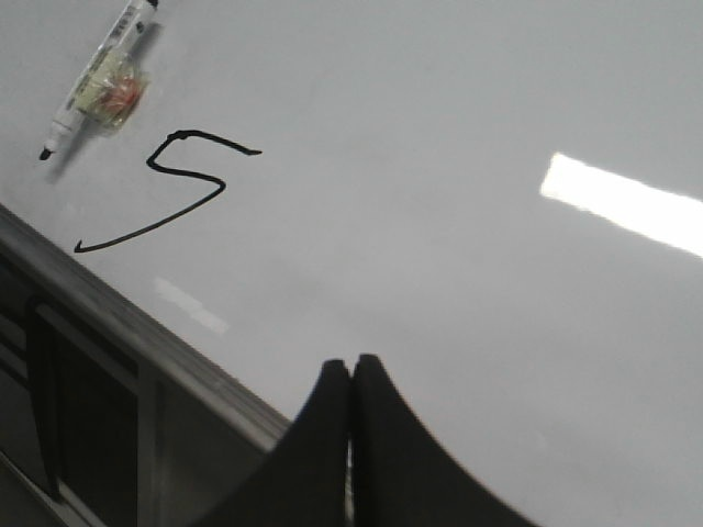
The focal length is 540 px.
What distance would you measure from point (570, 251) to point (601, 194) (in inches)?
1.24

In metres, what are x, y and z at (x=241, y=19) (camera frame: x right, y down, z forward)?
(-0.075, -0.152, 0.355)

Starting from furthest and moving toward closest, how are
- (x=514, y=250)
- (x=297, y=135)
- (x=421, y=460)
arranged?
(x=297, y=135) > (x=514, y=250) > (x=421, y=460)

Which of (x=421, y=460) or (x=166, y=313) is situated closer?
(x=421, y=460)

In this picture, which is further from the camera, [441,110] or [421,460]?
[441,110]

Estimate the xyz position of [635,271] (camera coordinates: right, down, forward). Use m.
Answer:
(0.124, 0.009, 0.241)

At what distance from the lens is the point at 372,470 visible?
7.4 cm

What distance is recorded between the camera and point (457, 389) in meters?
0.247

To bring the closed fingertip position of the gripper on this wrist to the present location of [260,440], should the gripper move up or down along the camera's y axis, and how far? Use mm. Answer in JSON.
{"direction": "down", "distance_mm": 59}

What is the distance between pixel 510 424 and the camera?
236 mm

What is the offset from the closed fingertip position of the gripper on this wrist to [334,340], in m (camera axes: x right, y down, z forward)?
(-0.011, 0.013, 0.153)

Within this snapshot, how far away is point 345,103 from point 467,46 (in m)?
0.074

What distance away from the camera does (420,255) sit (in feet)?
0.892

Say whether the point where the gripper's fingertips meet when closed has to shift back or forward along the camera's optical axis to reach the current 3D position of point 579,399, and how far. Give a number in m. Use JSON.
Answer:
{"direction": "forward", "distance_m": 0.114}

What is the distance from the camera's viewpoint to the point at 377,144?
0.977ft

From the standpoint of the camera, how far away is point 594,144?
0.263 metres

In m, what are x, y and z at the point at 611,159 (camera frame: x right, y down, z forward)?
(0.122, -0.044, 0.258)

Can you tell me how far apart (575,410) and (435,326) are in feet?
0.227

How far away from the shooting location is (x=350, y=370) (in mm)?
247

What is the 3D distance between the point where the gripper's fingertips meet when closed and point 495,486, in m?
0.145

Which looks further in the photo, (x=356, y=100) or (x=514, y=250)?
(x=356, y=100)

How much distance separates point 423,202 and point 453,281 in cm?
4.5

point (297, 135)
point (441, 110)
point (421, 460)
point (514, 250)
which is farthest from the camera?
point (297, 135)

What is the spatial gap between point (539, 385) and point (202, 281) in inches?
7.23

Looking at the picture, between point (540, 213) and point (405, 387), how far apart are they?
0.106 m

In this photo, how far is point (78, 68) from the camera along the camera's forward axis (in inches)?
15.09

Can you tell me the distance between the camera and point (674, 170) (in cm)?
24.8
